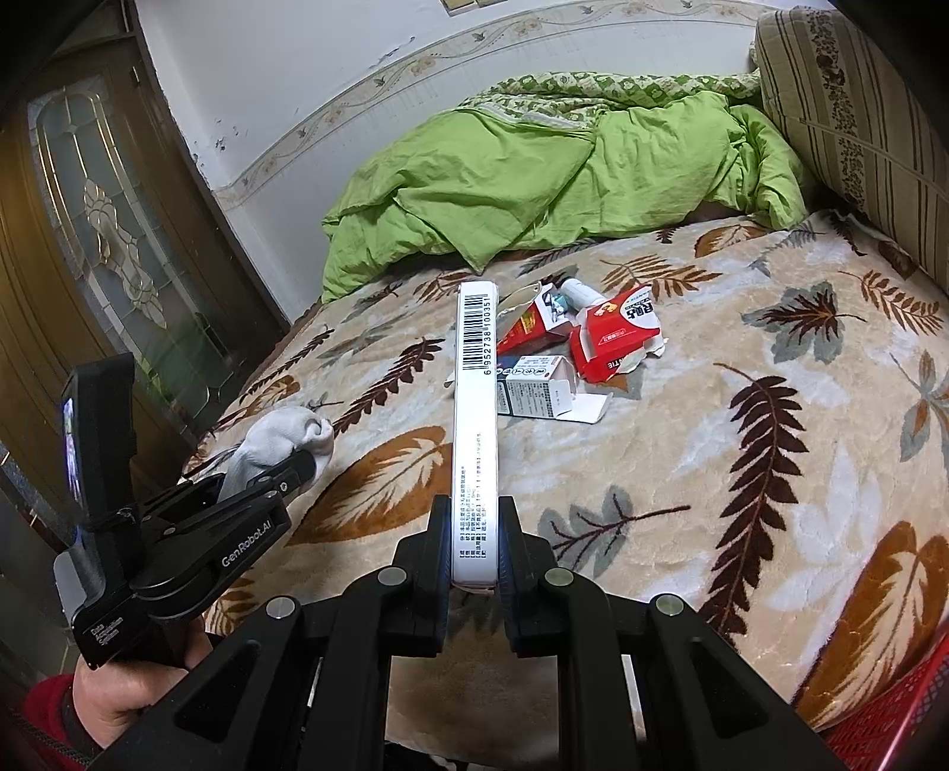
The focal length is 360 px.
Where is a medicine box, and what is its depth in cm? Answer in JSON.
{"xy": [475, 416], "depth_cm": 11.5}
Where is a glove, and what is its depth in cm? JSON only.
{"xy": [285, 442], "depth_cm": 20.4}
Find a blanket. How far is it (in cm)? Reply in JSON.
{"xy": [742, 475], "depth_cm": 17.0}
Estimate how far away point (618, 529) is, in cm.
18.6
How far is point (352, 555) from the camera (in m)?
0.243
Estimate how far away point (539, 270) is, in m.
0.521
